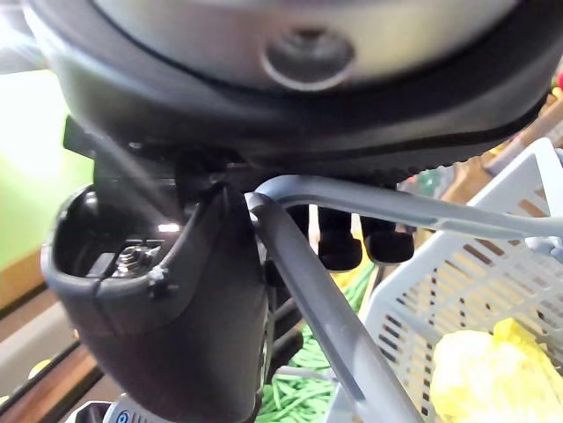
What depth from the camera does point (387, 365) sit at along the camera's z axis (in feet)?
0.23

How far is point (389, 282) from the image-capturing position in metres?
0.31

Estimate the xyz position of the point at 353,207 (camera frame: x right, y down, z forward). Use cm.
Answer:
(2.1, -0.3, 8.5)

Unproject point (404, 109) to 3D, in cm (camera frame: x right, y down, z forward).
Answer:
(2.3, -2.1, 5.2)

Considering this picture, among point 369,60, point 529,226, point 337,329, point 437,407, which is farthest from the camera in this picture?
point 437,407

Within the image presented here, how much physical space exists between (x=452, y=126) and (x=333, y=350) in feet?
0.20

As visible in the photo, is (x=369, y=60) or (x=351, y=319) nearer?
(x=369, y=60)

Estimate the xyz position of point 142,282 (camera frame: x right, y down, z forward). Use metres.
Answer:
(-0.024, 0.011, 0.044)

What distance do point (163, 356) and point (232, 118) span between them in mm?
48

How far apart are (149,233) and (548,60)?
0.282ft

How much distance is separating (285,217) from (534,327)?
290 millimetres

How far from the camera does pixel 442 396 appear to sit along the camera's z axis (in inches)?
9.81

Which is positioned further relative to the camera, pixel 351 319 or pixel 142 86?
pixel 351 319

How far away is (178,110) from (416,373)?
340mm

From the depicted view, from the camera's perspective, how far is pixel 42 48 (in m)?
0.05

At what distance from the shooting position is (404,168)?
7.7 cm

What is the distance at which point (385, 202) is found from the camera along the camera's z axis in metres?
0.09

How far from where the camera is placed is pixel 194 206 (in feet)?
0.19

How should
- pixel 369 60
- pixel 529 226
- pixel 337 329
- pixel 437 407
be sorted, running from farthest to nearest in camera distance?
pixel 437 407, pixel 529 226, pixel 337 329, pixel 369 60

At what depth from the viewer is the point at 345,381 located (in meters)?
0.07

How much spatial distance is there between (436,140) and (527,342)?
0.29 m

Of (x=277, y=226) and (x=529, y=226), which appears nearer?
(x=277, y=226)

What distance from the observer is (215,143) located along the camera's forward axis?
2.19 inches
